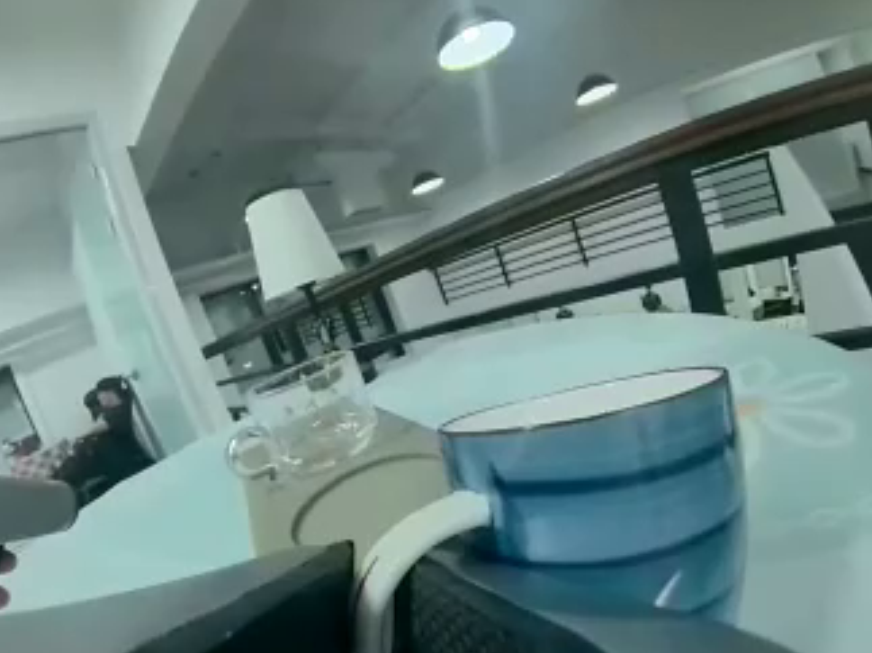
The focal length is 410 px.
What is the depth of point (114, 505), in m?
0.54
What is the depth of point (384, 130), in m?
4.84
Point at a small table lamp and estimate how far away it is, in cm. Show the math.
Pixel: (290, 244)
Edges: (262, 199), (317, 310)
Apparent size = √((317 − 262)² + (310 − 199)²) = 124 px
Physical size ≈ 21.7 cm
Distance from the camera = focal length × physical size ÷ apparent size = 410 × 21.7 ÷ 124 = 71.8 cm
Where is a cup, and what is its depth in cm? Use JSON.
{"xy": [614, 484], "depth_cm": 7.7}
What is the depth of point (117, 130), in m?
1.71
